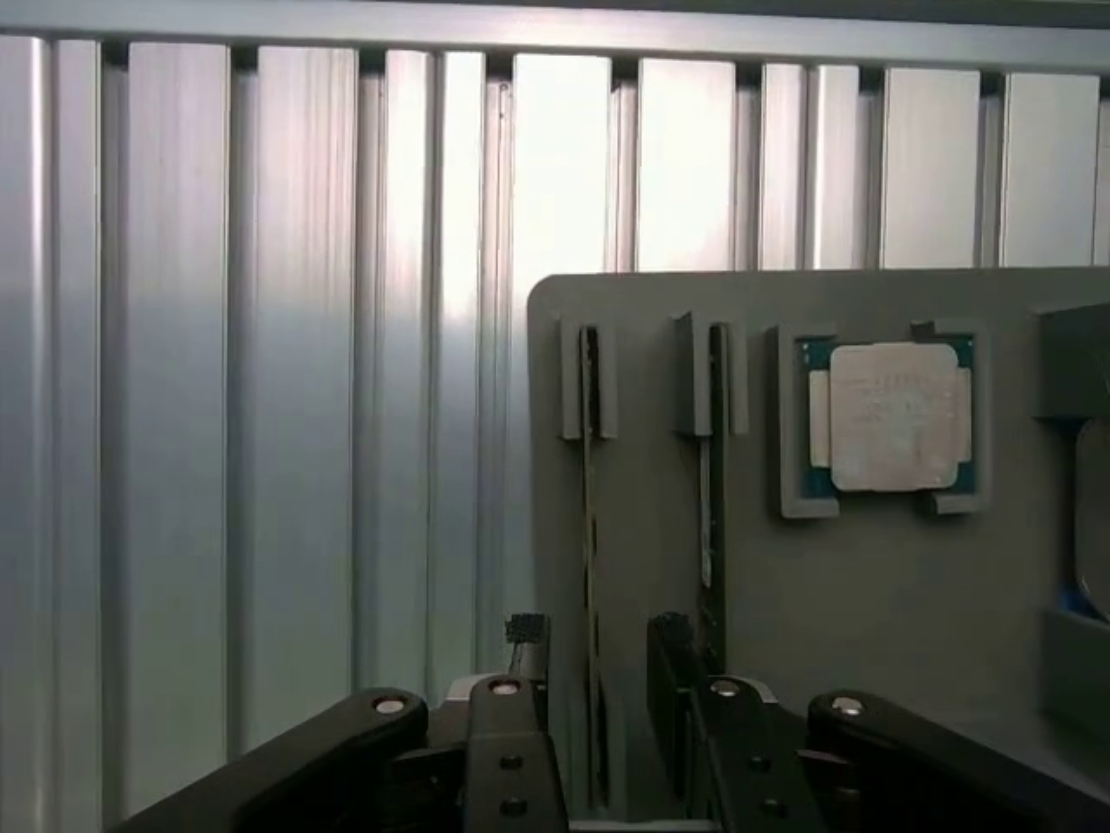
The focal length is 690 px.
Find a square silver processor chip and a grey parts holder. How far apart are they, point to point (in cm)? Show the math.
Square silver processor chip: pixel (895, 400), depth: about 19.6 cm
Grey parts holder: pixel (911, 606), depth: about 21.2 cm
Gap in the image plane: about 6.5 cm
Depth gap = 21.2 - 19.6 = 1.6 cm
Straight-line distance = sqrt(gap in the image plane^2 + depth gap^2) = sqrt(6.5^2 + 1.6^2) = 6.7 cm
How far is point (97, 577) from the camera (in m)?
0.21
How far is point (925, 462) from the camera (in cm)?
19.7
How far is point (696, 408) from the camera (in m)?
0.19
